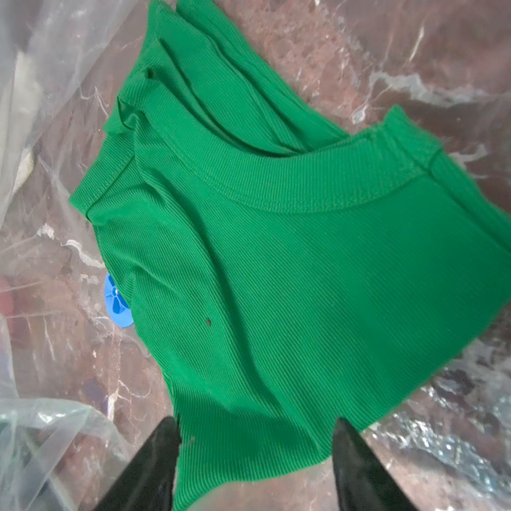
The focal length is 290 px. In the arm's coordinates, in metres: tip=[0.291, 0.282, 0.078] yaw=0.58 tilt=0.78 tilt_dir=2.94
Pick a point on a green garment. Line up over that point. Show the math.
Green garment: pixel (311, 256)
Where the gripper would land: (316, 384)
Offset right in the picture: about -0.003 m
Offset up in the picture: about 0.056 m
Picture right, in the arm's axes = (cos(yaw), sin(yaw)) = (cos(0.58), sin(0.58)) = (0.836, 0.548)
Picture up, in the arm's axes = (-sin(yaw), cos(yaw)) = (-0.548, 0.836)
Move = offset right * picture right + offset up * picture up = -0.003 * (0.836, 0.548) + 0.056 * (-0.548, 0.836) = (-0.033, 0.045) m
New position = tip + move = (0.291, 0.282) + (-0.033, 0.045) = (0.258, 0.327) m
Length of the move = sqrt((-0.033)^2 + 0.045^2) = 0.056 m
Already lined up (within 0.02 m)? 0.056 >= 0.02, so no
